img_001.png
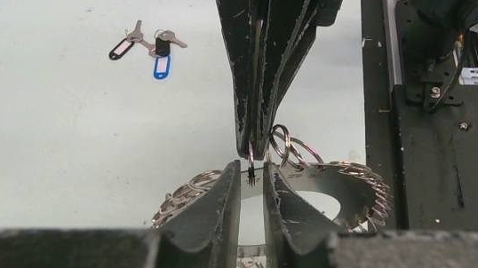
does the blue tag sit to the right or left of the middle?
Left
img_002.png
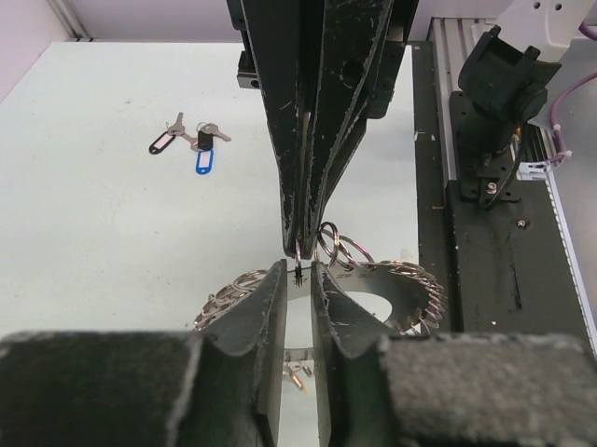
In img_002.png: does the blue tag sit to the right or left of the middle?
Left
